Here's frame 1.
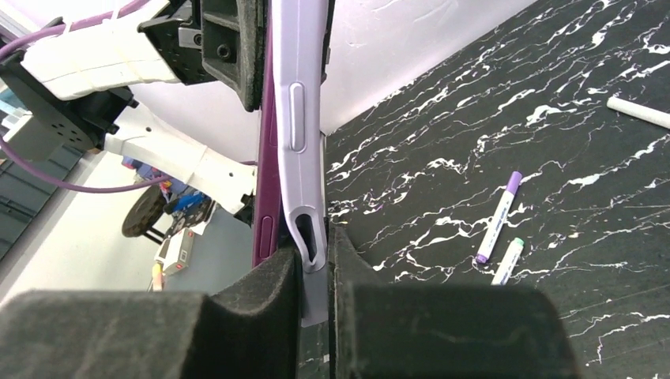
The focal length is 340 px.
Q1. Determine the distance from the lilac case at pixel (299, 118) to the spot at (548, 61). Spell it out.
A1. fifty-four centimetres

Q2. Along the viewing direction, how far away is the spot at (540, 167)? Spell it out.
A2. forty-one centimetres

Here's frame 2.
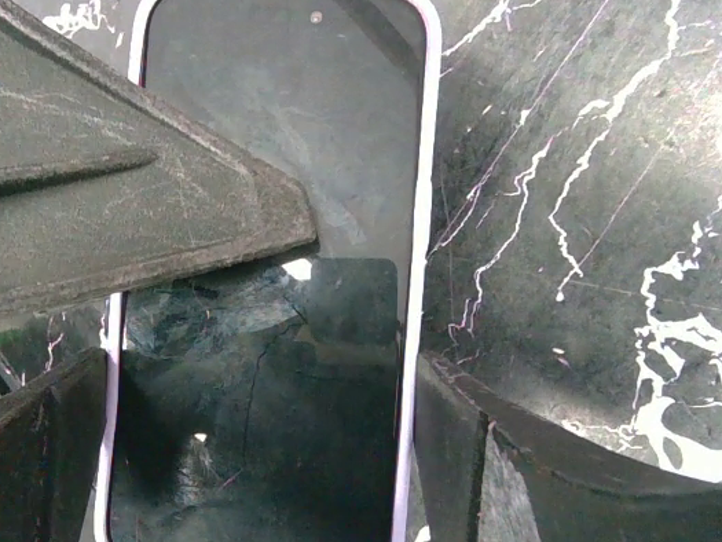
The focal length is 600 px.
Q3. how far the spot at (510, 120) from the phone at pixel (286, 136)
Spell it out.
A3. nine centimetres

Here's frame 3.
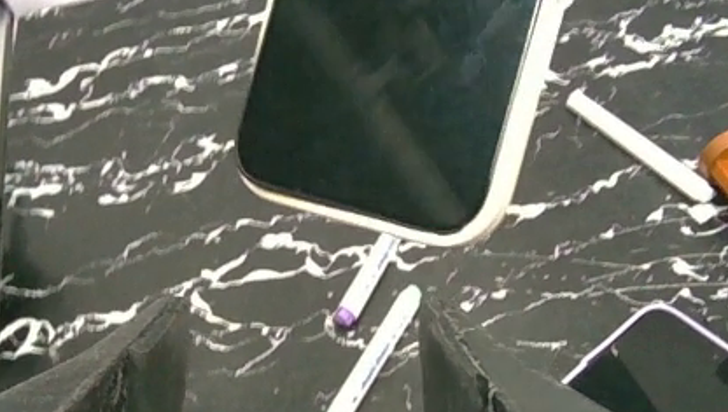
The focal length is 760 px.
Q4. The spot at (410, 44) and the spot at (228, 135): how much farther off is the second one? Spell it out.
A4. thirty-nine centimetres

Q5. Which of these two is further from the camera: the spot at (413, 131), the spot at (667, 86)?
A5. the spot at (667, 86)

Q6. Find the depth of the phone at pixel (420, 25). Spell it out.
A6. eighteen centimetres

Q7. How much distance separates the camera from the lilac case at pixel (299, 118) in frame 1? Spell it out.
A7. ten centimetres

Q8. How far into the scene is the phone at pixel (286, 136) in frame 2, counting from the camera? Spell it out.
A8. fourteen centimetres

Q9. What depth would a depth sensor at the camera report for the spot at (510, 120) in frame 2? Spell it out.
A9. twenty centimetres

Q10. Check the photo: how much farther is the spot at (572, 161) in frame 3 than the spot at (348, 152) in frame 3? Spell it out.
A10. thirty-three centimetres

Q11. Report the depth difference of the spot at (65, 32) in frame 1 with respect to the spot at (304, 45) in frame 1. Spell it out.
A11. twenty-four centimetres

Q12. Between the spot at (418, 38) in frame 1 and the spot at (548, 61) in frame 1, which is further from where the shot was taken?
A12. the spot at (418, 38) in frame 1

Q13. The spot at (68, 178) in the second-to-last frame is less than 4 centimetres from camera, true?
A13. no

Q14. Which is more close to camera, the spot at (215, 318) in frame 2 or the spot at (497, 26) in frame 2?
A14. the spot at (215, 318) in frame 2

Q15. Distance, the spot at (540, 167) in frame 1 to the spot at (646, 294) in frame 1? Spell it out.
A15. seventeen centimetres

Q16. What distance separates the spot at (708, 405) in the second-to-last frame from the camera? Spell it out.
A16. eighteen centimetres

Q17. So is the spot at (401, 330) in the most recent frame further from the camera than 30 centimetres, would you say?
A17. yes

